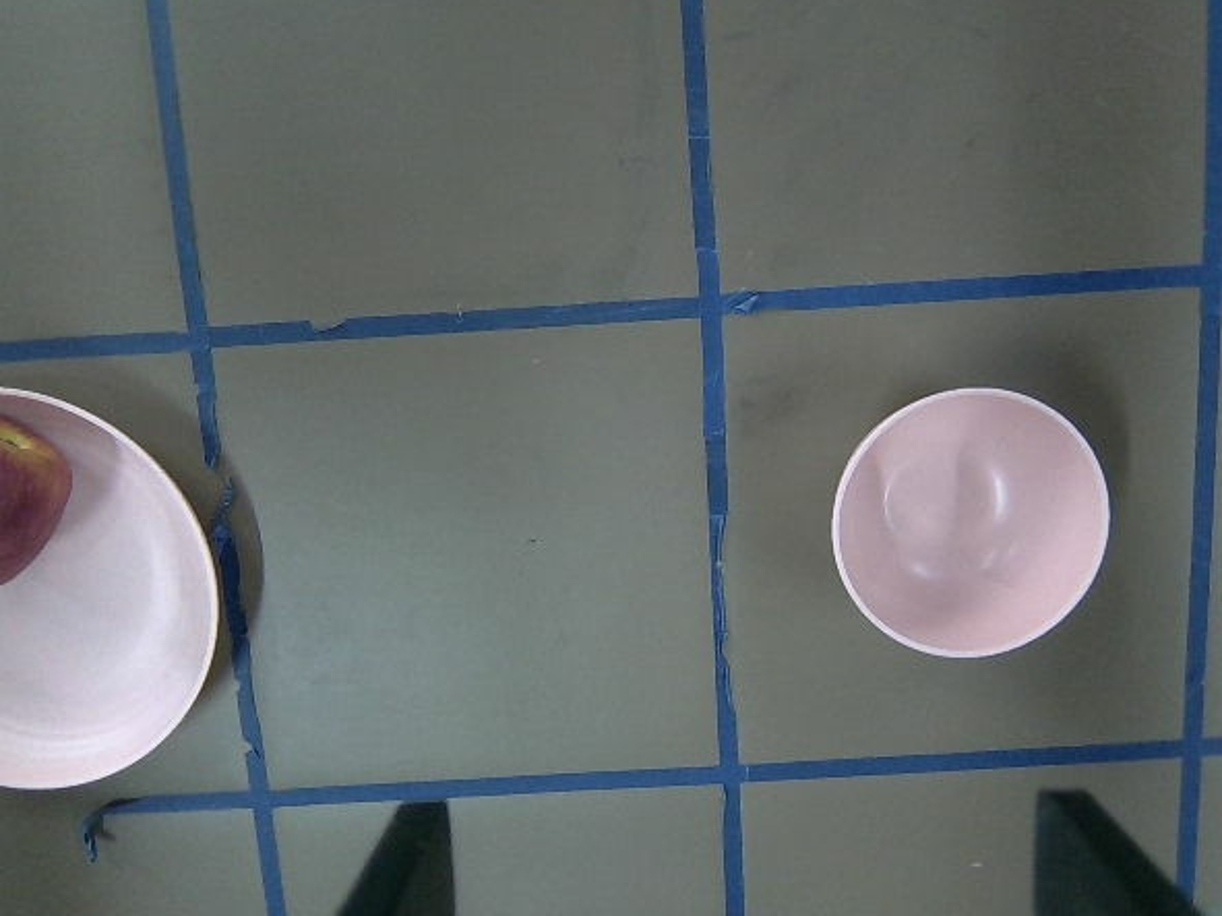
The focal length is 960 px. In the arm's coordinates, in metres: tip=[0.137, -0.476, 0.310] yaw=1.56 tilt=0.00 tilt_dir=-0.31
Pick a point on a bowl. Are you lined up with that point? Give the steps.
Bowl: pixel (972, 511)
Spot straight below the gripper: (697, 523)
Gap right in the picture ≈ 0.132 m
Gap up in the picture ≈ 0.003 m
Picture right, in the arm's axes = (cos(yaw), sin(yaw)) = (cos(1.56), sin(1.56)) = (0.011, 1.000)
Picture up, in the arm's axes = (-sin(yaw), cos(yaw)) = (-1.000, 0.011)
Move = gap right × picture right + gap up × picture up = 0.132 × (0.011, 1.000) + 0.003 × (-1.000, 0.011) = (-0.002, 0.132) m
New position = tip + move = (0.137, -0.476) + (-0.002, 0.132) = (0.135, -0.344) m
Distance to move = √((-0.002)² + 0.132²) = 0.132 m
Lined up (within 0.02 m)? 0.132 ≥ 0.02, so no
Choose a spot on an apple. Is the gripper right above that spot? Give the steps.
Apple: pixel (34, 468)
Spot straight below the gripper: (697, 523)
Gap right in the picture ≈ -0.288 m
Gap up in the picture ≈ 0.039 m
Picture right, in the arm's axes = (cos(yaw), sin(yaw)) = (cos(1.56), sin(1.56)) = (0.011, 1.000)
Picture up, in the arm's axes = (-sin(yaw), cos(yaw)) = (-1.000, 0.011)
Move = gap right × picture right + gap up × picture up = -0.288 × (0.011, 1.000) + 0.039 × (-1.000, 0.011) = (-0.042, -0.288) m
New position = tip + move = (0.137, -0.476) + (-0.042, -0.288) = (0.095, -0.764) m
Distance to move = √((-0.042)² + (-0.288)²) = 0.291 m
Lined up (within 0.02 m)? 0.291 ≥ 0.02, so no
